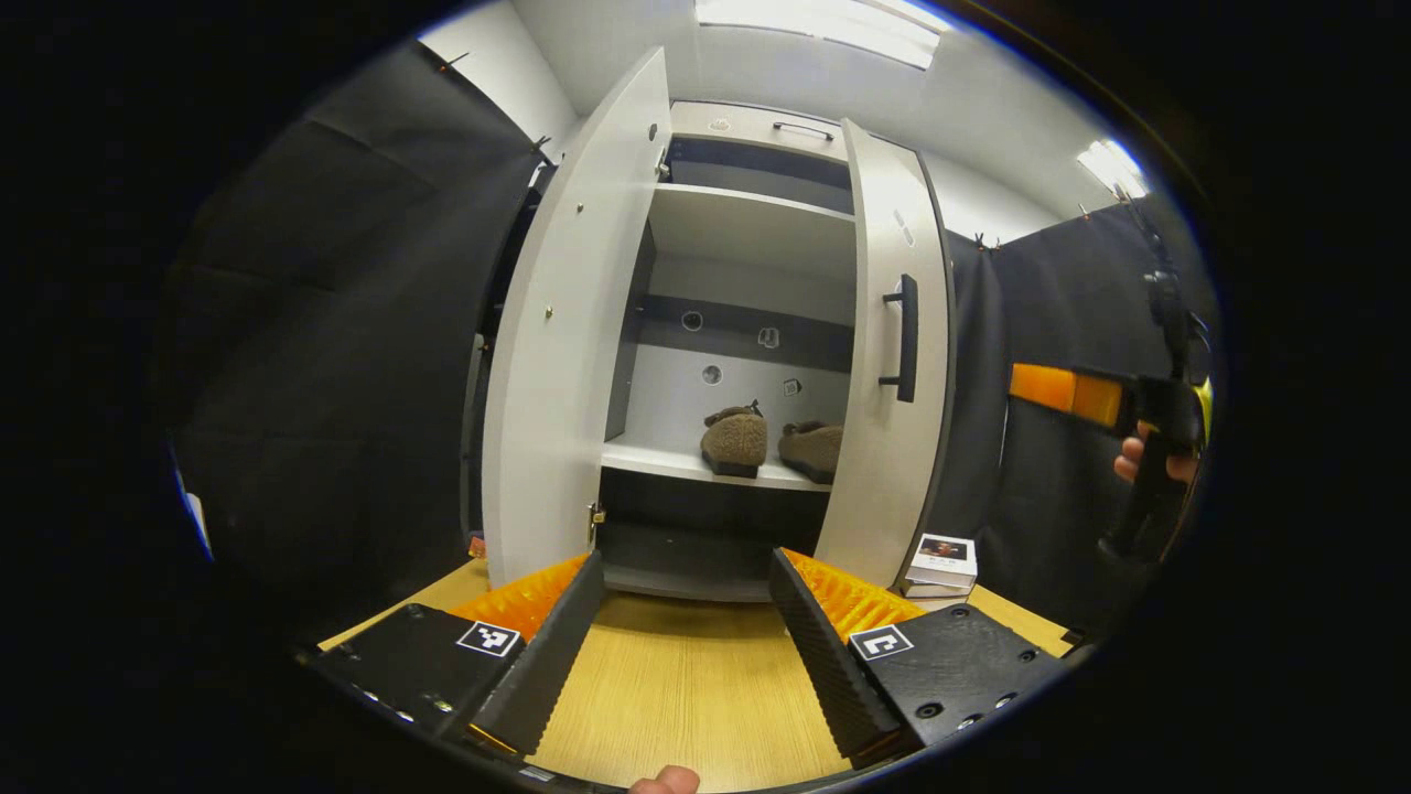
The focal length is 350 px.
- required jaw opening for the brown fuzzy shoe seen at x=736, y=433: 7.7 cm
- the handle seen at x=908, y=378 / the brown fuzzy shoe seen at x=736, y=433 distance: 20.0 cm
